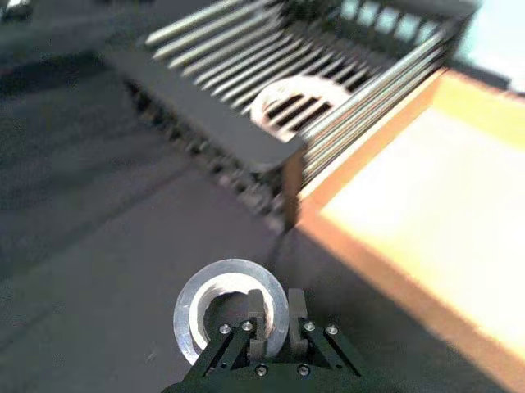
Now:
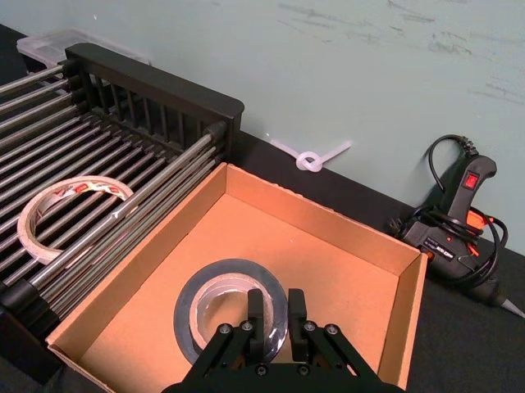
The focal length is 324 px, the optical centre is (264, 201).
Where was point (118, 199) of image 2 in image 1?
[327, 101]
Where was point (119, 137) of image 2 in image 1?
[322, 47]
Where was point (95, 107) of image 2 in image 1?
[298, 21]
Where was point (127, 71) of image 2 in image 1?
out of view
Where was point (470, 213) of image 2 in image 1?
out of view
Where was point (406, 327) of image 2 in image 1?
out of view
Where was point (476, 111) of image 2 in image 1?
out of view
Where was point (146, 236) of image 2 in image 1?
[369, 128]
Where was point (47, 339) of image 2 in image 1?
[302, 191]
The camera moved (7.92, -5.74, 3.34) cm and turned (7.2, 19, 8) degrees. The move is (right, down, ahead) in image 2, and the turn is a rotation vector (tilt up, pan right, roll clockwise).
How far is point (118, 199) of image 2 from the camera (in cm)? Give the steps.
Same point in image 1: (327, 101)
Lens distortion: small
Corrected for the turn = (327, 101) rotated by (-7.2, -19, -8) degrees = (207, 144)
Disparity in x = 207 - 118 = 89 px
Pixels from centre = 207 - 264 = -57 px
Depth = (focal length * move right - pixels from centre * move ahead) / disparity = (324 * 7.92 - (-57) * 3.34) / 89 = (2566.08 - (-190.38)) / 89 = 2756.46 / 89 = 31.0 cm
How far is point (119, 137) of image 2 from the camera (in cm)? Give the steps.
Same point in image 1: (322, 47)
Lens distortion: small
Corrected for the turn = (322, 47) rotated by (-7.2, -19, -8) degrees = (195, 95)
Disparity in x = 195 - 119 = 76 px
Pixels from centre = 195 - 264 = -69 px
Depth = (focal length * move right - pixels from centre * move ahead) / disparity = (324 * 7.92 - (-69) * 3.34) / 76 = (2566.08 - (-230.46)) / 76 = 2796.54 / 76 = 36.8 cm
